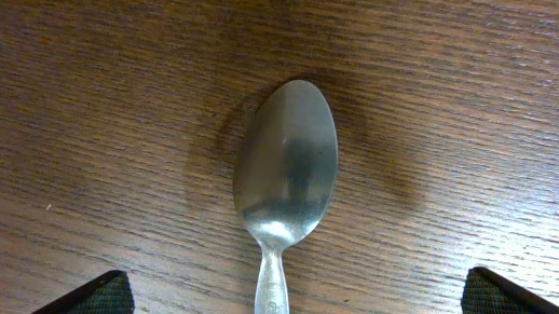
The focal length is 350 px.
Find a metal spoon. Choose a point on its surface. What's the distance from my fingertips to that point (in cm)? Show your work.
Where the fingertips would meet: pixel (295, 288), depth ≈ 9.5 cm
Metal spoon: pixel (286, 168), depth ≈ 9.1 cm
Forward = object depth − fingertip depth = 9.1 − 9.5 = -0.4 cm
Right of the fingertips ≈ -0.2 cm
Down from the fingertips ≈ -3.2 cm
Straight-line distance = √(forward² + right² + down²) = √((-0.4)² + (-0.2)² + (-3.2)²) = 3.2 cm
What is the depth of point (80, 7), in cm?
9.3
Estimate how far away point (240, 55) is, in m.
0.095
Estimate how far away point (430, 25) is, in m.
0.089
